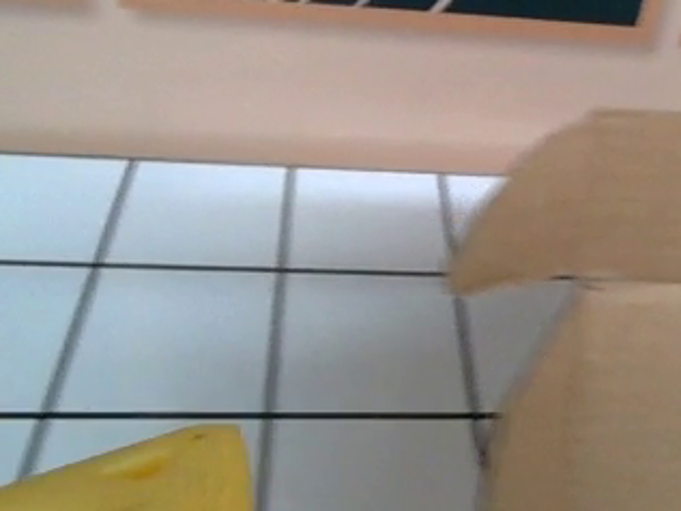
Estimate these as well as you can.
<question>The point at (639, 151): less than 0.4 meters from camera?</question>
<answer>yep</answer>
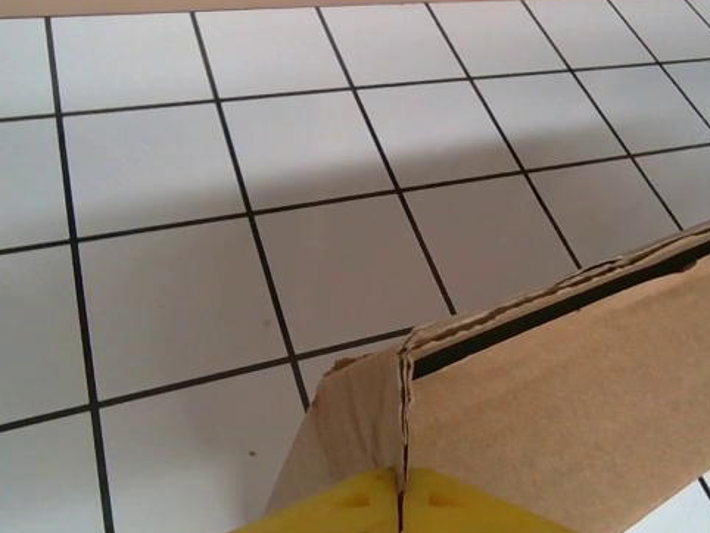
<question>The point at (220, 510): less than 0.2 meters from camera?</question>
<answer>nope</answer>
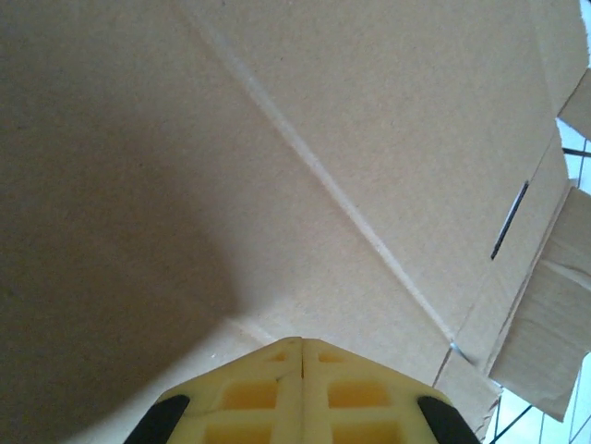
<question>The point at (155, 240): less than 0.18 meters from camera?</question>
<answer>yep</answer>
